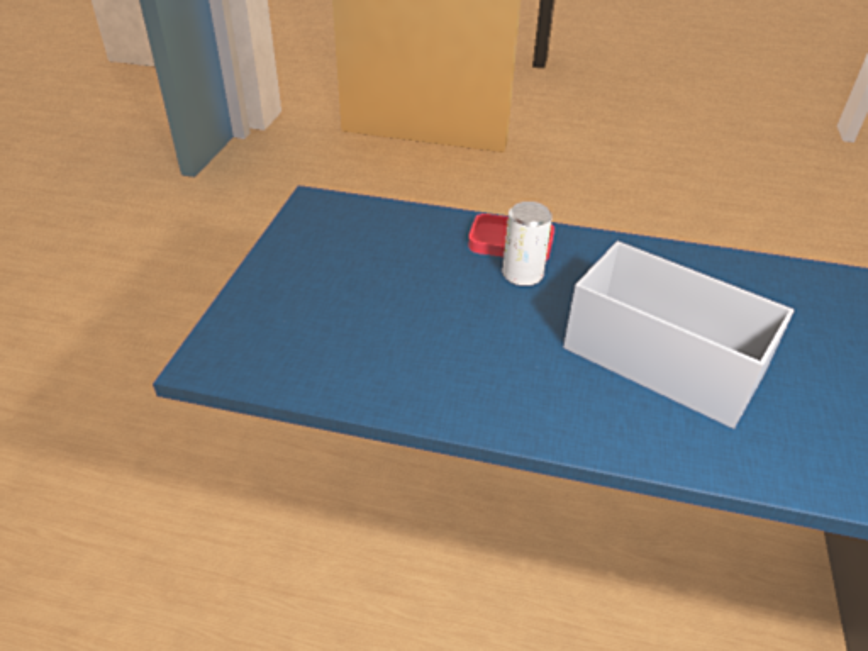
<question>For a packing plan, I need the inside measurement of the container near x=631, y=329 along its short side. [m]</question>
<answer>about 0.122 metres</answer>
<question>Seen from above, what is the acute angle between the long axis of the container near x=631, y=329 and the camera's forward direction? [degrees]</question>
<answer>about 55 degrees</answer>
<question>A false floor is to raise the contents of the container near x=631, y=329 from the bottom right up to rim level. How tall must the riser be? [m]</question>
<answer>about 0.113 metres</answer>
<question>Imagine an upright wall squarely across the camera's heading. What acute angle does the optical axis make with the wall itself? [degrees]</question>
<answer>about 48 degrees</answer>
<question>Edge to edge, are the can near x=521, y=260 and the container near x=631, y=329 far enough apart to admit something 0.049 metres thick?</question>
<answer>yes</answer>
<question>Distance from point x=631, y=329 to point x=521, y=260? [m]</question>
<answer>about 0.235 metres</answer>
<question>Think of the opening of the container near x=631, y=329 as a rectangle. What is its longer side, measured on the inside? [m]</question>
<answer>about 0.246 metres</answer>
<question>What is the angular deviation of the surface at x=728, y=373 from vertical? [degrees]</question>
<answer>about 0 degrees</answer>
